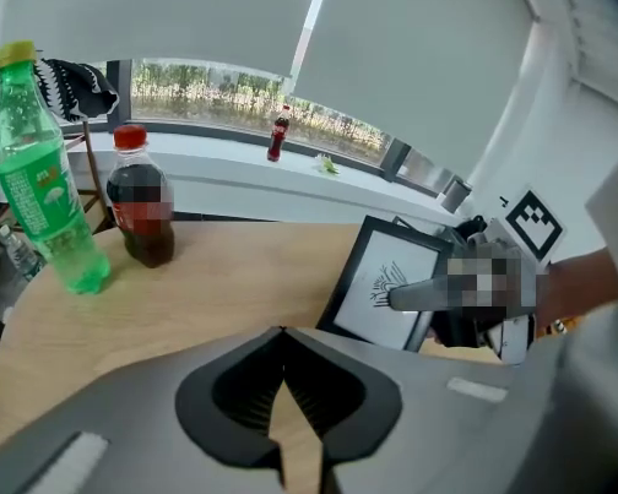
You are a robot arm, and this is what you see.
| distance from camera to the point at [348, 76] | 682 millimeters |
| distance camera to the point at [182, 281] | 192 millimeters |
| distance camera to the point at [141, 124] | 604 millimeters |
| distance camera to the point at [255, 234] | 299 millimeters |
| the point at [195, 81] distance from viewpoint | 615 millimeters |
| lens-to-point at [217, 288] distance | 206 millimeters |
